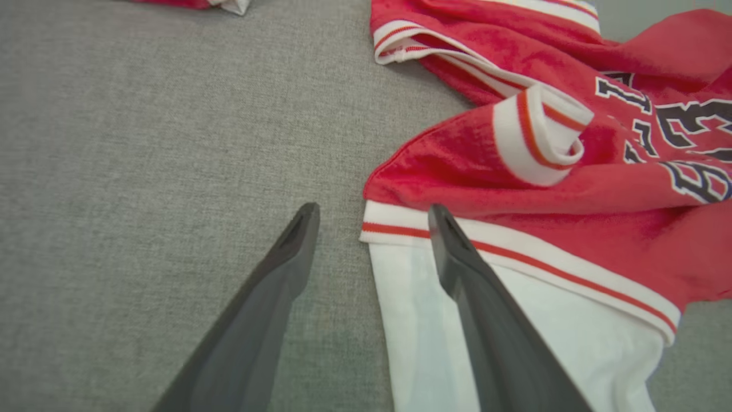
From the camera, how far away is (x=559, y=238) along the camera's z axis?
133 mm

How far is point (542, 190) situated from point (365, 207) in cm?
7.9

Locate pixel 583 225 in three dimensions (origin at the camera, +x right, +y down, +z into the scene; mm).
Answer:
(109, 14, 136)

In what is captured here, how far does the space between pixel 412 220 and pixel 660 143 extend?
0.573 ft

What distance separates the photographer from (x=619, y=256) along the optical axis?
0.133 m

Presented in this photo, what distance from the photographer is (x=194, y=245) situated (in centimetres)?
11.3

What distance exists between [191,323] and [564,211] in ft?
0.536

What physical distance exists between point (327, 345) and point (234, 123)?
110 millimetres

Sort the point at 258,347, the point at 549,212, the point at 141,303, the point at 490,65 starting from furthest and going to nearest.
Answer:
the point at 490,65, the point at 549,212, the point at 141,303, the point at 258,347

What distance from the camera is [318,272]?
119 mm

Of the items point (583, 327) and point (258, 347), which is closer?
point (258, 347)

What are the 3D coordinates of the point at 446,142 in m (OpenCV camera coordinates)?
(0.034, -0.023, 0.117)

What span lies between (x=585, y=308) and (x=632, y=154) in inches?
3.72

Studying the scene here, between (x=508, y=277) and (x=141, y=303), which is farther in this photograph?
(x=508, y=277)

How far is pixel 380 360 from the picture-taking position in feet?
0.368

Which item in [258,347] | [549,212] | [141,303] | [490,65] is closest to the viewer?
[258,347]

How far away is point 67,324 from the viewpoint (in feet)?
0.318

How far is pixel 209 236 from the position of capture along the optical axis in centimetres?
11.5

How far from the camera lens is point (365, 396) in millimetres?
108

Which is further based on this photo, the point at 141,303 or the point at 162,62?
the point at 162,62

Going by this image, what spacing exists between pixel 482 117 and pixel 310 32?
12.1 centimetres

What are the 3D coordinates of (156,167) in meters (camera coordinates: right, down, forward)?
(-0.092, -0.013, 0.121)

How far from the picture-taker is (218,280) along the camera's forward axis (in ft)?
0.364
